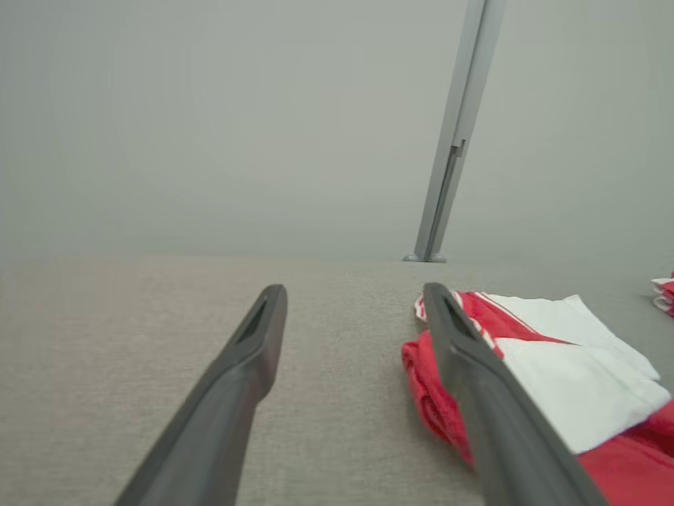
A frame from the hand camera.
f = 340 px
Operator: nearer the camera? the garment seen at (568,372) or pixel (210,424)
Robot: Pixel (210,424).
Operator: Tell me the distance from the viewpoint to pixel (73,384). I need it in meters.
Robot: 0.240 meters.
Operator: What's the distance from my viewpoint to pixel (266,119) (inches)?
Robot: 25.3 inches.
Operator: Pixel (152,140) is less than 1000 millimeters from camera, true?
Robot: Yep.
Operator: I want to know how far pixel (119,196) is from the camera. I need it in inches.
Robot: 26.5 inches.
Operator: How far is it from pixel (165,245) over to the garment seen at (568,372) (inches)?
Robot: 28.3 inches.
